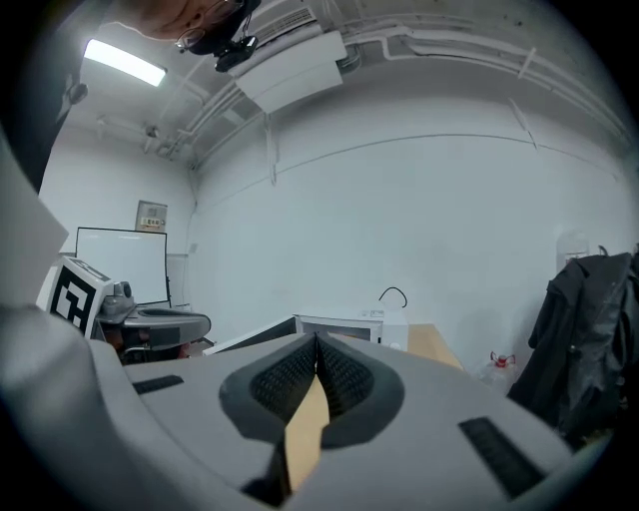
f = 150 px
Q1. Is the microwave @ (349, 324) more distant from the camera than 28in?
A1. No

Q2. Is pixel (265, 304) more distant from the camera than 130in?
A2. No

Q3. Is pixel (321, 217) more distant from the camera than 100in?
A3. No

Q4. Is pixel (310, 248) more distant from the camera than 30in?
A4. Yes

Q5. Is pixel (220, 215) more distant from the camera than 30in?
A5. Yes

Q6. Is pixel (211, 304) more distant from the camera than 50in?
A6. Yes

